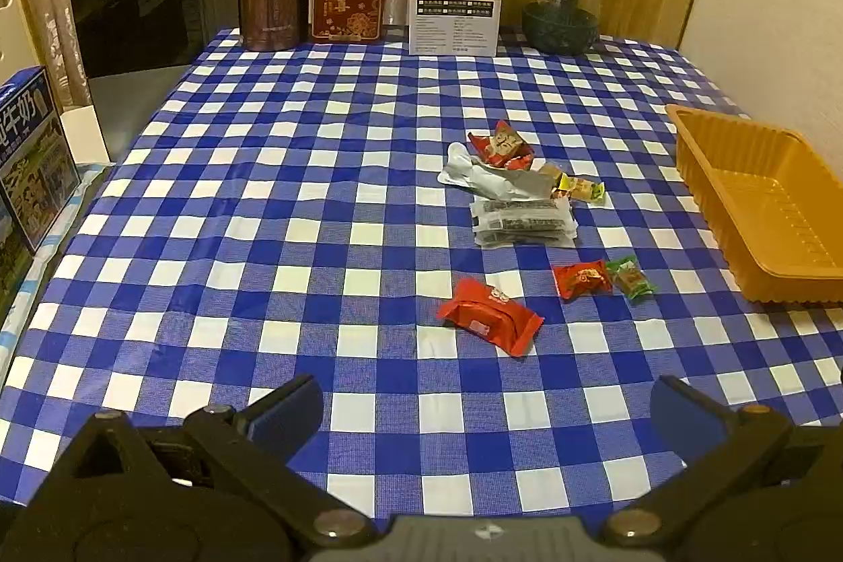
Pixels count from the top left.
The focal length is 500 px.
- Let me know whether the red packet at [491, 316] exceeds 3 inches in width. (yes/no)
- no
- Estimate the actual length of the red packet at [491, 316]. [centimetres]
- 6.4 centimetres
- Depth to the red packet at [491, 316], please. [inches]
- 13.4 inches
